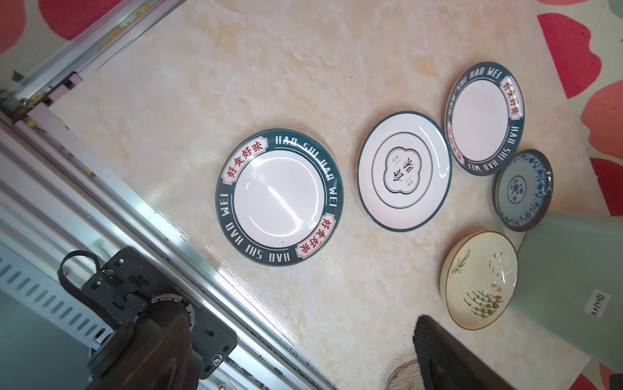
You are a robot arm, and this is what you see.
pixel (x=61, y=193) z distance from camera:
26.1 centimetres
which farther pixel (x=411, y=345) or pixel (x=519, y=336):
pixel (x=519, y=336)
pixel (x=285, y=127) depth estimate:
33.3 centimetres
estimated depth of pixel (x=484, y=12):
41.4 centimetres
true distance pixel (x=321, y=242) to pixel (x=61, y=193):
32.8 centimetres
viewer distance to pixel (x=321, y=242):
35.2 centimetres
pixel (x=304, y=159) z distance from camera:
33.8 centimetres
